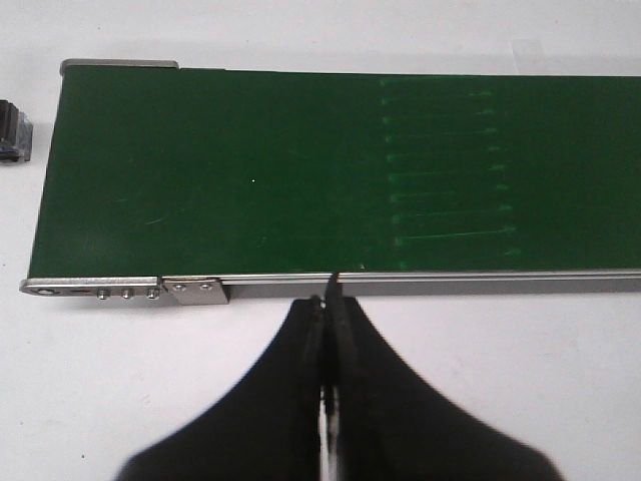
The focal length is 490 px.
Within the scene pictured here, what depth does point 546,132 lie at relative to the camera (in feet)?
1.14

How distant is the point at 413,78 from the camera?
356mm

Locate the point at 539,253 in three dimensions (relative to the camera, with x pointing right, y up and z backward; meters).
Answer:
(0.139, -0.022, -0.314)

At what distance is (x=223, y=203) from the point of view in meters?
0.31

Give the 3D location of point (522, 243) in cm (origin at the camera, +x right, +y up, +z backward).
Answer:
(12.9, -1.6, -31.6)

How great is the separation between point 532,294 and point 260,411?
1.166 ft

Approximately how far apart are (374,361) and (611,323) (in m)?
0.36

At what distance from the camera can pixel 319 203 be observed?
0.32 m

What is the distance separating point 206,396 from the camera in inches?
13.27

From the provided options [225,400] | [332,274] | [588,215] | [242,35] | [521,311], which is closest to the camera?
[225,400]

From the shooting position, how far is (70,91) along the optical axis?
13.11 inches

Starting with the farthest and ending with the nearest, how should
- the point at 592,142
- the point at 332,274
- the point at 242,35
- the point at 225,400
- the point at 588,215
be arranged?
the point at 242,35 > the point at 592,142 > the point at 588,215 > the point at 332,274 > the point at 225,400

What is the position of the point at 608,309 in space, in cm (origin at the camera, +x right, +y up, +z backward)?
(22.0, -6.9, -37.9)

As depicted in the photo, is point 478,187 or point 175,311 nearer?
point 478,187

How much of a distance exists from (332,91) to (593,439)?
0.999 ft

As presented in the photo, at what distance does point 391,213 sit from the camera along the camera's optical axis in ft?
1.04

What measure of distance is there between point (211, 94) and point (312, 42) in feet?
0.48

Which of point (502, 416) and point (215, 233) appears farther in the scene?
point (502, 416)

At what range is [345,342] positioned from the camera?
0.09 metres

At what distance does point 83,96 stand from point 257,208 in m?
0.14

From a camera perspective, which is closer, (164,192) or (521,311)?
(164,192)

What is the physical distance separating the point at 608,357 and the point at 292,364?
36.4cm

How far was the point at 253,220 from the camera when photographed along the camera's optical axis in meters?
0.31
